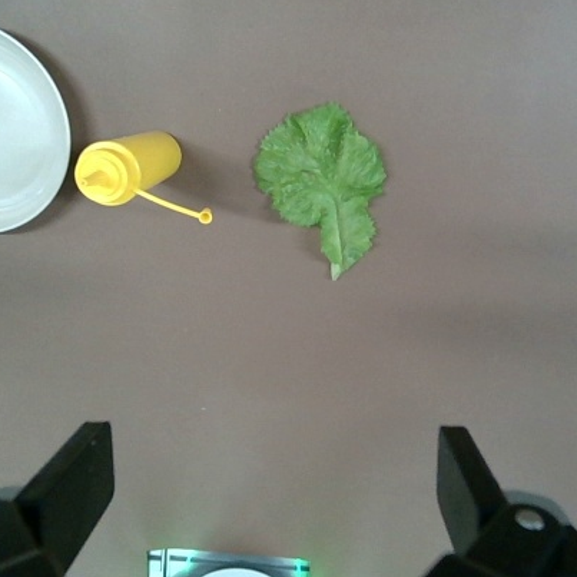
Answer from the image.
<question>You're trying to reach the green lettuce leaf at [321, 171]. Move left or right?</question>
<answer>right</answer>
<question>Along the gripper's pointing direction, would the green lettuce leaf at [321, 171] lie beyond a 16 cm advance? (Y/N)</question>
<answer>Y</answer>
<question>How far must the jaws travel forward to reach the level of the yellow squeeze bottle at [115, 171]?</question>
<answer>about 24.2 cm</answer>
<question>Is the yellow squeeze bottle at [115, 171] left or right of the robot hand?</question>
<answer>left</answer>
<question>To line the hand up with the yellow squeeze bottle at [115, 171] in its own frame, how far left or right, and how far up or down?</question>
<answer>left: 13.1 cm, up: 8.0 cm</answer>
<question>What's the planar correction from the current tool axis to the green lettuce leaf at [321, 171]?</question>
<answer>right: 1.9 cm, up: 8.0 cm</answer>
